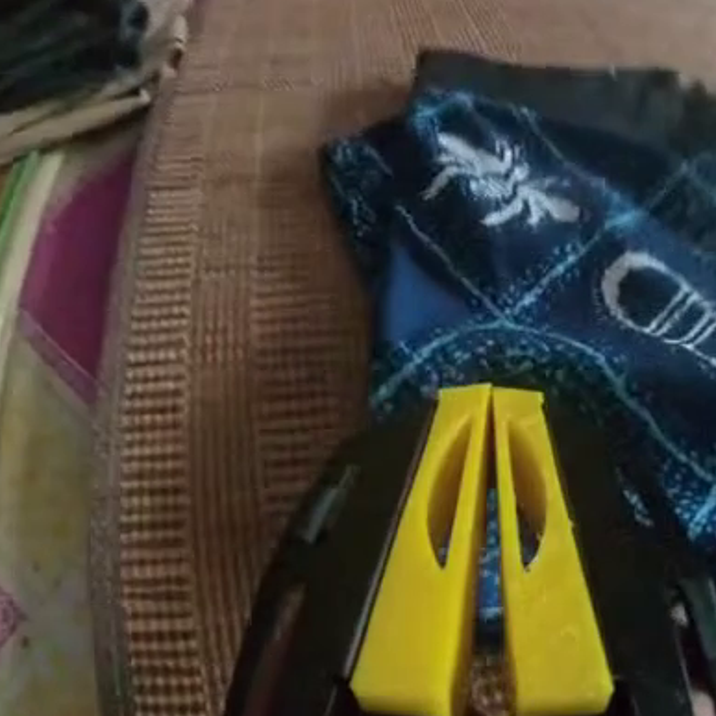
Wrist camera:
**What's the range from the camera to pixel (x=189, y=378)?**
10.5 inches or so.

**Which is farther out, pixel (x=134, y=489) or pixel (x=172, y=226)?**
Pixel (x=172, y=226) sits farther back.

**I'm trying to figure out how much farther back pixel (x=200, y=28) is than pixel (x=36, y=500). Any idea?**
My estimate is 7.2 inches.

